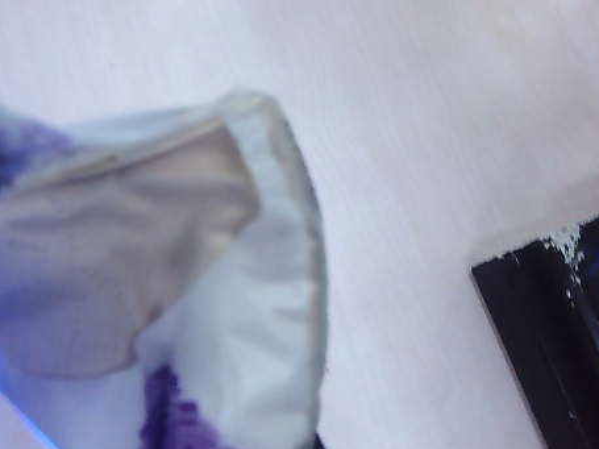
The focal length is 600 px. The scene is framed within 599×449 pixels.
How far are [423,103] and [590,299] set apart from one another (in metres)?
0.129

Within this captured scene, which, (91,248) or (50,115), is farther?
(50,115)

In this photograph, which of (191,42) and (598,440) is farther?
(191,42)

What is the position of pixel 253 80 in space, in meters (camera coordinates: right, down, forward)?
(-0.024, -0.076, 0.312)

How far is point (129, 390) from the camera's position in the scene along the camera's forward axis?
0.250 ft

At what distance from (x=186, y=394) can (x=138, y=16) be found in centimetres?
28.0

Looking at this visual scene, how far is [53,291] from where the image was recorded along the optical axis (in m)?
0.079

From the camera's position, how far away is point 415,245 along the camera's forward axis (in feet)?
0.985

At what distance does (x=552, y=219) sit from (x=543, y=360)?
0.266 feet

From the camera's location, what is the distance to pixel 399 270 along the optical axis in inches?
11.65

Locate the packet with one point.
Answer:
[115, 240]

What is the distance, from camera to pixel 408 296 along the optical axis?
0.962ft

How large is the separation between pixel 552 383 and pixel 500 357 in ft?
0.094

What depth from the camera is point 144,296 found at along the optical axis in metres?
0.080

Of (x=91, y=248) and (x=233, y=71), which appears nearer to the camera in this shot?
(x=91, y=248)

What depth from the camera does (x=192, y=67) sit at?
1.015 feet

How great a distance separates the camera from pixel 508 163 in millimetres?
319

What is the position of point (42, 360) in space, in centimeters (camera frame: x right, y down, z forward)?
(-3.3, 1.8, 7.8)
